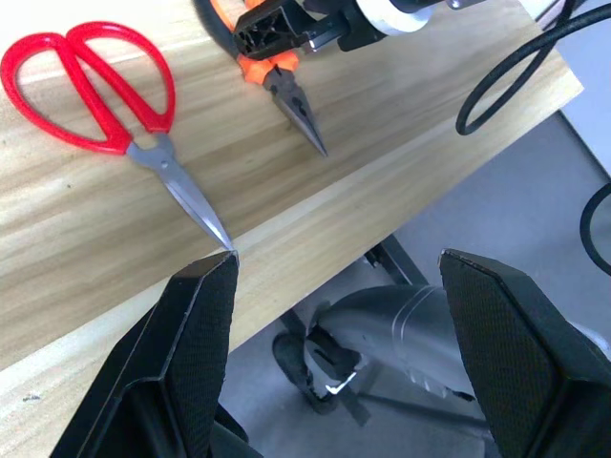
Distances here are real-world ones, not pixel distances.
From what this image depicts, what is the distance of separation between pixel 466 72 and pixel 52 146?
1.187 feet

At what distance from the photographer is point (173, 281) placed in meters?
0.080

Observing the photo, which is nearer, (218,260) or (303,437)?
(218,260)

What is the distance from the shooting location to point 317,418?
86.3cm

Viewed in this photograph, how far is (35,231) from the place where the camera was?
0.599 ft

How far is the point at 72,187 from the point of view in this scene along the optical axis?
195 mm

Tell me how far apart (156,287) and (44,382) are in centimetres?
6.2

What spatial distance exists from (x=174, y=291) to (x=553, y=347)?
2.76 inches

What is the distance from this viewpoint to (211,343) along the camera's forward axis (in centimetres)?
8.1

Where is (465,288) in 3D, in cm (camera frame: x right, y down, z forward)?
(4.0, 1.5, 9.1)

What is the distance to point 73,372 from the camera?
170 mm

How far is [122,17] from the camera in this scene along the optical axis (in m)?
0.242

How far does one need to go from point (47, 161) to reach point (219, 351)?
170 mm

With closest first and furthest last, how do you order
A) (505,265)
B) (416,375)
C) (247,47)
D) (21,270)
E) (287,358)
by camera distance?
(505,265) < (21,270) < (247,47) < (416,375) < (287,358)

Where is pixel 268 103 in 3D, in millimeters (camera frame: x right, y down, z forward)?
(-24, -88, 263)

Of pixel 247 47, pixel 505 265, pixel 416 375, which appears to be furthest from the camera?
pixel 416 375

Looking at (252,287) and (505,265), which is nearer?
(505,265)

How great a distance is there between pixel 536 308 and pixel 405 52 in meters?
0.328

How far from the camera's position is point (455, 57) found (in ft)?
1.224

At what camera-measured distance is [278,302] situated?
0.221 m

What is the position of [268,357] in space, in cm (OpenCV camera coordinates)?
(-8.0, 29.9, 86.8)

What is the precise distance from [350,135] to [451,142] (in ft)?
0.337

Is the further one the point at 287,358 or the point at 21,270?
the point at 287,358
